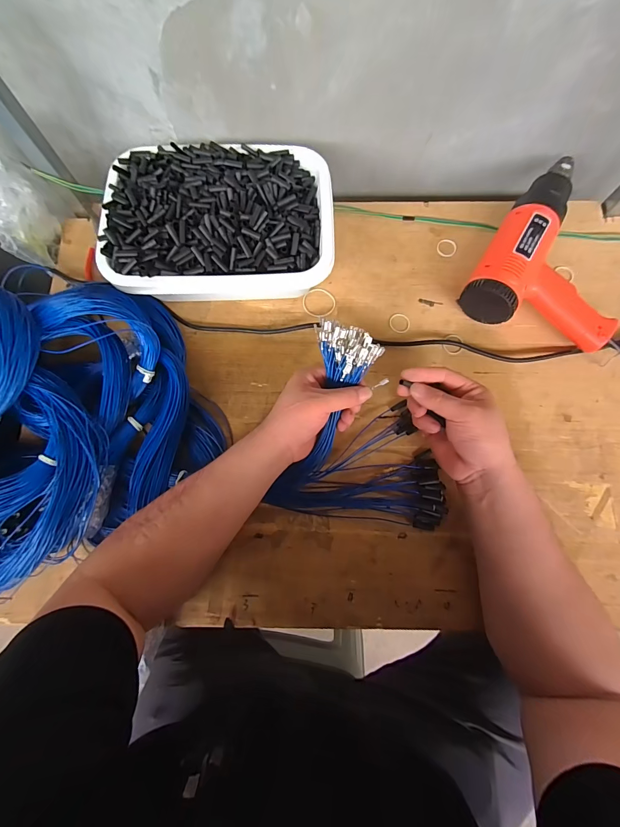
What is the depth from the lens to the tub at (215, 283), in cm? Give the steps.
Edges: (97, 229), (333, 218)
Real span across the view ≈ 32.5 cm
Span in pixels = √((333 - 97)² + (229 - 218)²) = 236 px
Focal length ≈ 340 px
Depth = focal length × real span / span in pixels = 340 × 32.5 / 236 = 46.8 cm
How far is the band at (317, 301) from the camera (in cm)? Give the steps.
Edges: (302, 303), (336, 303)
Real span across the view ≈ 5.0 cm
Span in pixels = 336 - 302 = 34 px
Depth = focal length × real span / span in pixels = 340 × 5.0 / 34 = 50.0 cm
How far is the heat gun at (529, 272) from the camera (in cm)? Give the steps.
Edges: (572, 157), (573, 343)
Real span across the view ≈ 25.5 cm
Span in pixels = √((573 - 572)² + (343 - 157)²) = 186 px
Depth = focal length × real span / span in pixels = 340 × 25.5 / 186 = 46.6 cm
